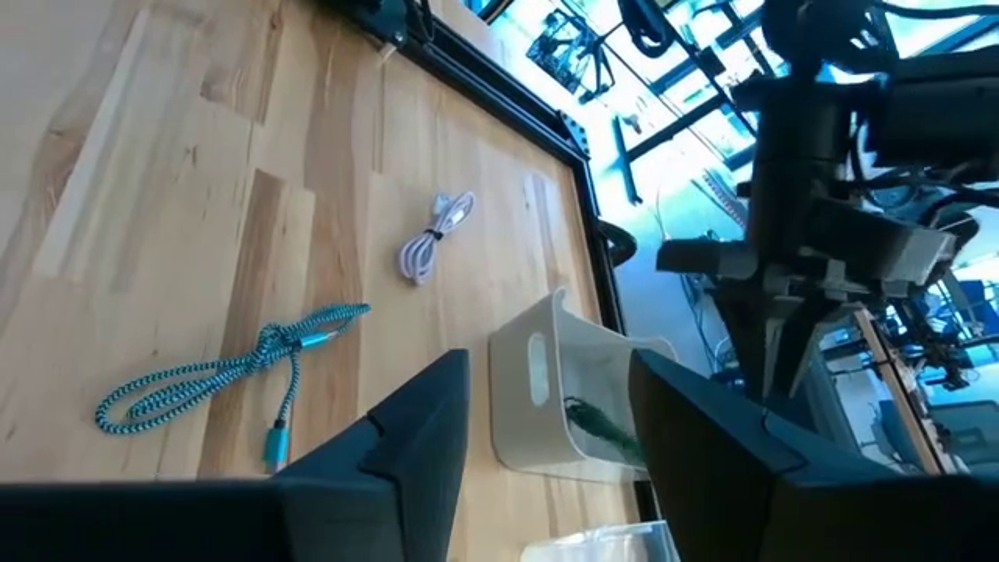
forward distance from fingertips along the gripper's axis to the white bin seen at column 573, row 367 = 35.4 centimetres
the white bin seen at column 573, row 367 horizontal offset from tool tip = Right 5.3 centimetres
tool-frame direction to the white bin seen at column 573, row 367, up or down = Down
